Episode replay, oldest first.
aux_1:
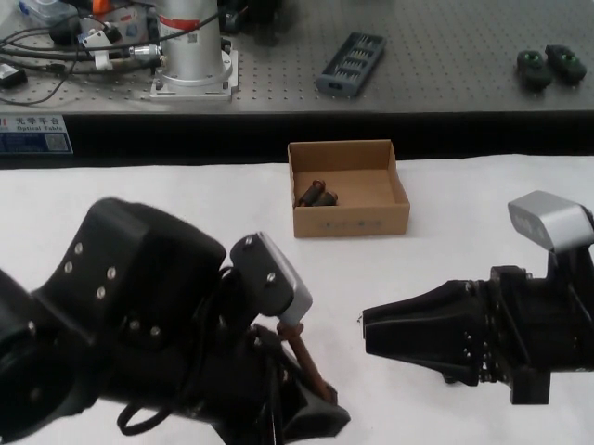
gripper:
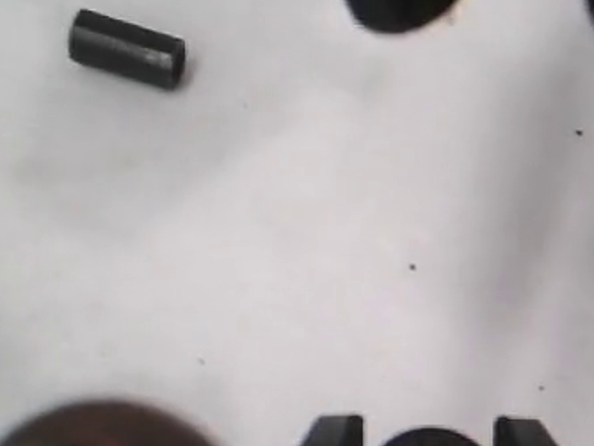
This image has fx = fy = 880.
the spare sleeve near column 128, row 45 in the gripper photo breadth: 0.016 metres
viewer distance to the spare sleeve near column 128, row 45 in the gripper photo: 0.276 metres
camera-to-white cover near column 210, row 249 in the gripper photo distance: 0.267 metres
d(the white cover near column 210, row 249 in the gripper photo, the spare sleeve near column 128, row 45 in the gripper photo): 0.070 metres
